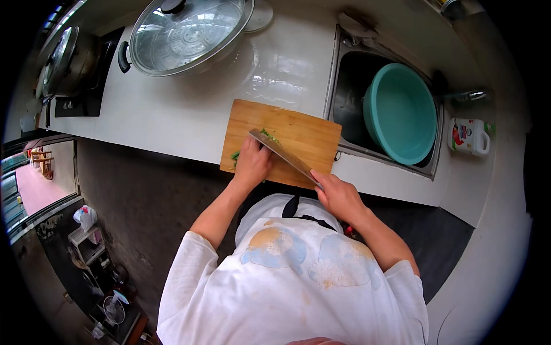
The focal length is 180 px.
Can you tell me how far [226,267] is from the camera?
0.245 metres

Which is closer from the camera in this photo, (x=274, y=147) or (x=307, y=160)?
(x=274, y=147)

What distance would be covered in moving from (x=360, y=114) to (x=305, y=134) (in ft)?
1.256

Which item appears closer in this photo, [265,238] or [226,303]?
[226,303]

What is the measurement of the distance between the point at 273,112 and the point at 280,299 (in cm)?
41.2

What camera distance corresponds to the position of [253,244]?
26.2cm

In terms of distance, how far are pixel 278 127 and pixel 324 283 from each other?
37.4cm

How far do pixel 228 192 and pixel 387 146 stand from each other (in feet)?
1.661

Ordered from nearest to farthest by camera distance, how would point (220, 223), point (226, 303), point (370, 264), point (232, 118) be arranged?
point (226, 303), point (370, 264), point (220, 223), point (232, 118)

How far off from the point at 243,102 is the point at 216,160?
0.172 m

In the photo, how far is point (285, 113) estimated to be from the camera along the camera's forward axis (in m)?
0.446

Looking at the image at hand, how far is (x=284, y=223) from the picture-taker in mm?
317

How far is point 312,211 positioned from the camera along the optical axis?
0.418m

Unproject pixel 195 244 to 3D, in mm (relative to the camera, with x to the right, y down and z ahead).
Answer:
(-141, 135, 296)

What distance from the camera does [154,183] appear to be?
1.245 meters

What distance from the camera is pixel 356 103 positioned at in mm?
649

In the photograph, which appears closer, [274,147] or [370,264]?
[370,264]

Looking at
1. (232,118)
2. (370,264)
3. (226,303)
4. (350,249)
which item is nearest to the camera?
(226,303)

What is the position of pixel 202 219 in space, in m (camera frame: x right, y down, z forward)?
(-0.152, 0.106, 0.374)

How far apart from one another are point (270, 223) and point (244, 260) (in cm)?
10.5

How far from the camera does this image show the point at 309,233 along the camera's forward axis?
0.942 ft

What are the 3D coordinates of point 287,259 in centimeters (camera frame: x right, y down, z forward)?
(2.7, 12.5, 23.1)

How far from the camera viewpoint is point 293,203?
1.285 ft
